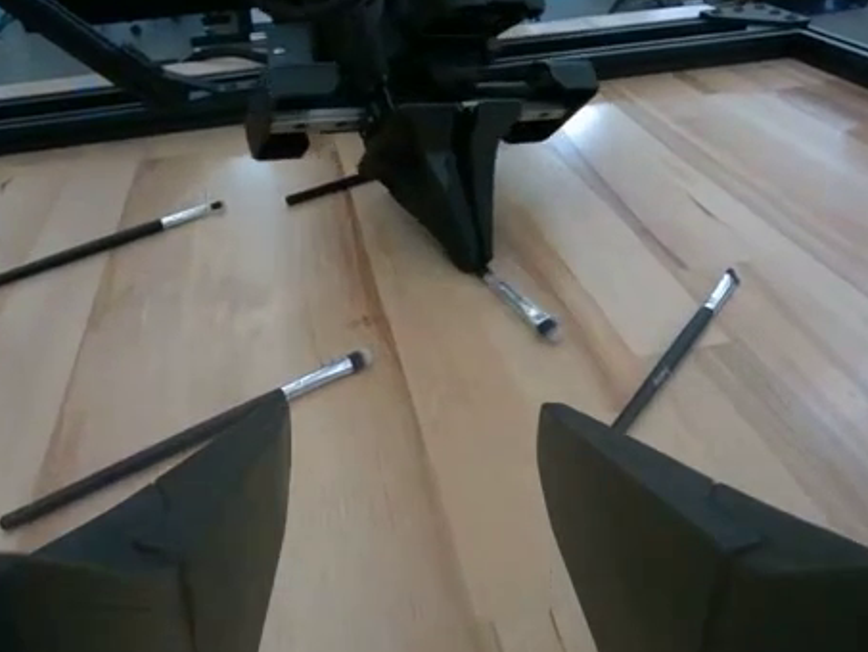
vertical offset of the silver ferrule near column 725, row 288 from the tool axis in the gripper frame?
Move the gripper 2.6 centimetres down.
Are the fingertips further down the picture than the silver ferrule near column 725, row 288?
Yes.
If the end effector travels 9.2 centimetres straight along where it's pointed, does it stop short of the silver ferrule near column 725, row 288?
Yes
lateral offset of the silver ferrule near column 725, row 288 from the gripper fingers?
I'd say 15.1 centimetres right.
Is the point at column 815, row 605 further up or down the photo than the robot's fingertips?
In the photo, the point at column 815, row 605 appears further down.
